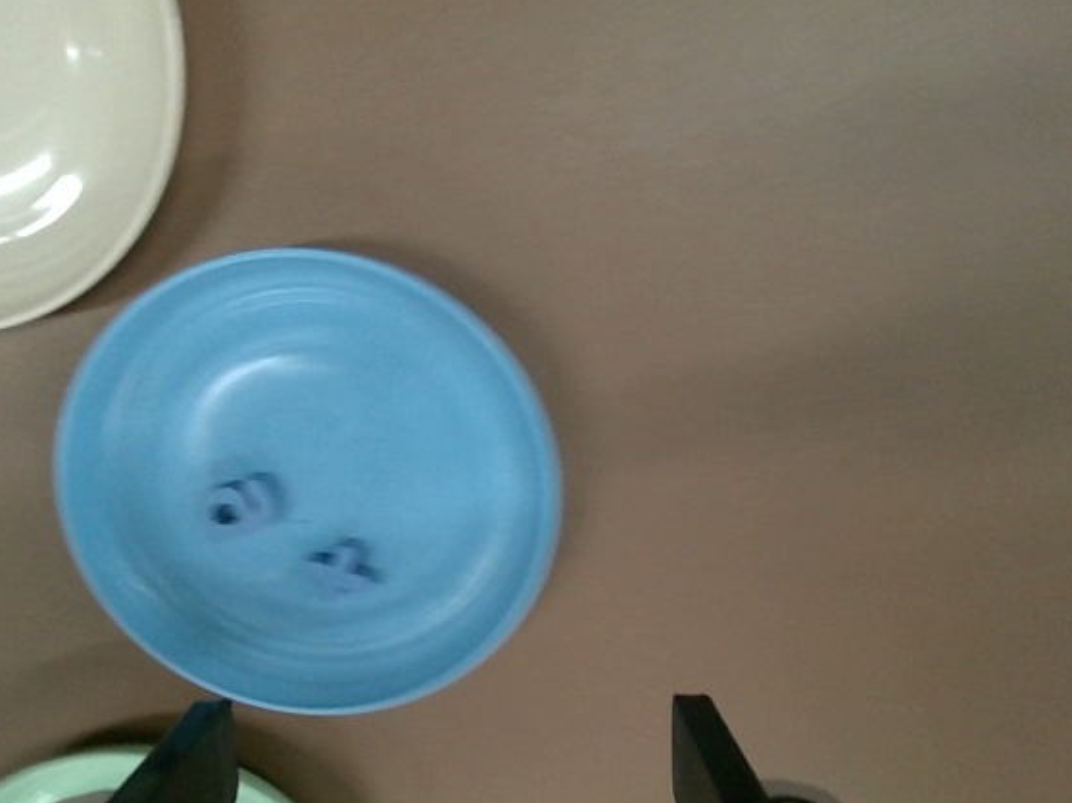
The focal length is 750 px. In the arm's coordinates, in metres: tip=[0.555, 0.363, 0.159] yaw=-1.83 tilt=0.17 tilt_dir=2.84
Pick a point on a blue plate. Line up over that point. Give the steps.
Blue plate: at (460, 360)
Going straight down, the gripper lands at: (474, 477)
Gap right in the image ≈ -0.005 m
Gap up in the image ≈ 0.051 m
Image right, in the arm's axes = (cos(yaw), sin(yaw)) = (cos(-1.83), sin(-1.83)) = (-0.256, -0.967)
Image up, in the arm's axes = (-sin(yaw), cos(yaw)) = (0.967, -0.256)
Move = gap right · image right + gap up · image up = -0.005 · (-0.256, -0.967) + 0.051 · (0.967, -0.256) = (0.051, -0.008) m
New position = tip + move = (0.555, 0.363) + (0.051, -0.008) = (0.606, 0.355) m
Distance to move = √(0.051² + (-0.008)²) = 0.052 m
Lined up before moving (within 0.02 m)? 0.052 ≥ 0.02, so no
